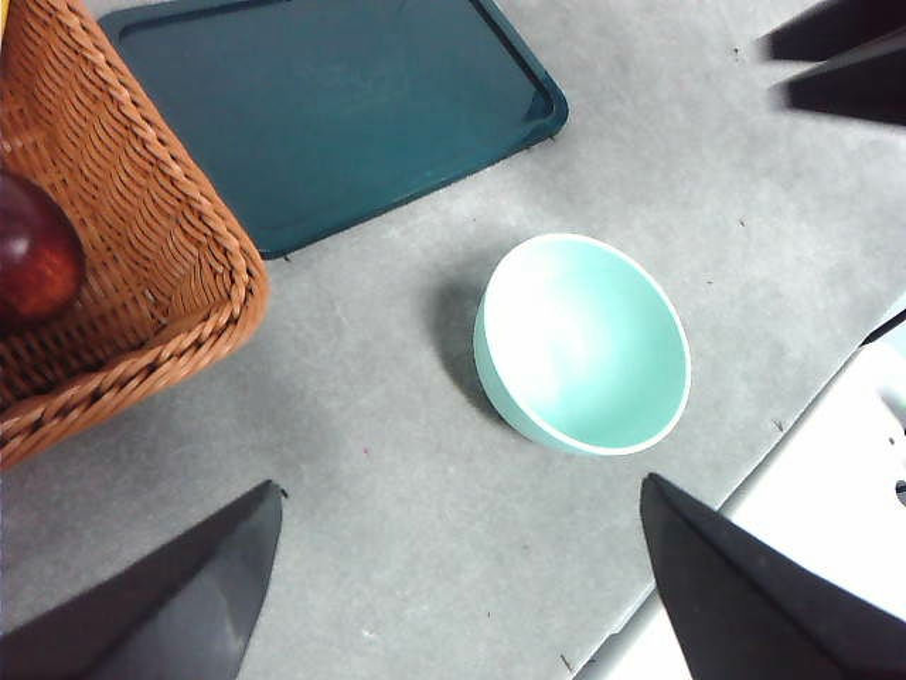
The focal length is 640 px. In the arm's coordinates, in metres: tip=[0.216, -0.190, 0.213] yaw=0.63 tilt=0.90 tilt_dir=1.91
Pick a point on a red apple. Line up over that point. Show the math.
Red apple: at (43, 255)
Going straight down, the gripper lands at: (321, 606)
Error right in the picture ≈ -0.123 m
Error up in the picture ≈ 0.110 m
Picture right, in the arm's axes = (cos(yaw), sin(yaw)) = (cos(0.63), sin(0.63)) = (0.808, 0.589)
Picture up, in the arm's axes = (-sin(yaw), cos(yaw)) = (-0.589, 0.808)
Move = error right × picture right + error up × picture up = -0.123 × (0.808, 0.589) + 0.110 × (-0.589, 0.808) = (-0.164, 0.016) m
Goal = tip + move = (0.216, -0.190) + (-0.164, 0.016) = (0.052, -0.174) m
Distance to move = √((-0.164)² + 0.016²) = 0.165 m
Lined up before moving (within 0.02 m)? 0.165 ≥ 0.02, so no
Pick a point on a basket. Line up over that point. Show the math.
Basket: at (174, 293)
Going straight down, the gripper lands at: (321, 606)
Error right in the picture ≈ -0.082 m
Error up in the picture ≈ 0.123 m
Picture right, in the arm's axes = (cos(yaw), sin(yaw)) = (cos(0.63), sin(0.63)) = (0.808, 0.589)
Picture up, in the arm's axes = (-sin(yaw), cos(yaw)) = (-0.589, 0.808)
Move = error right × picture right + error up × picture up = -0.082 × (0.808, 0.589) + 0.123 × (-0.589, 0.808) = (-0.139, 0.051) m
Goal = tip + move = (0.216, -0.190) + (-0.139, 0.051) = (0.077, -0.139) m
Distance to move = √((-0.139)² + 0.051²) = 0.148 m
Lined up before moving (within 0.02 m)? 0.148 ≥ 0.02, so no
